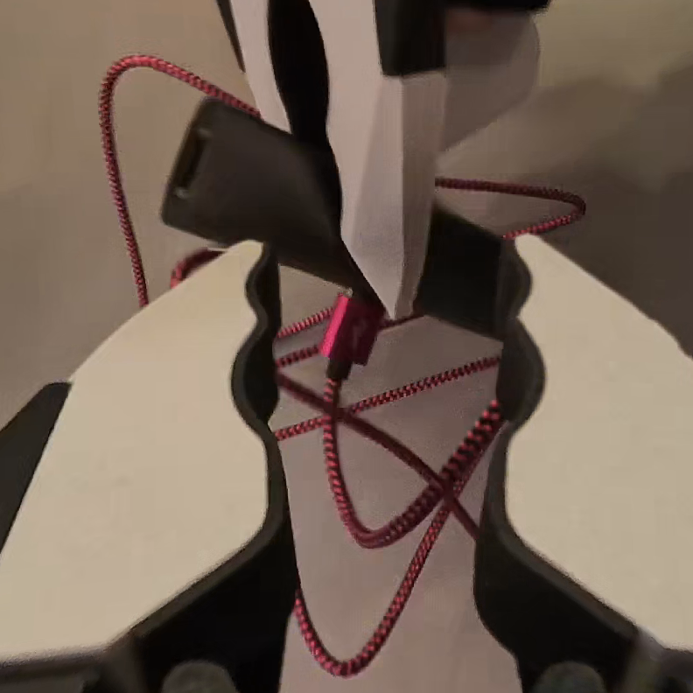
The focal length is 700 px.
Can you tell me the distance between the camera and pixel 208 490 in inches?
3.10

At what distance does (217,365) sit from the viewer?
96 millimetres

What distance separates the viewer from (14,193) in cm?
36.7

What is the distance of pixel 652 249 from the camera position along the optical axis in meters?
0.266

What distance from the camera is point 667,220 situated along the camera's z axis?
0.868 feet

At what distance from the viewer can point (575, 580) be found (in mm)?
67

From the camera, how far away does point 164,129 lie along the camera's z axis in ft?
1.115
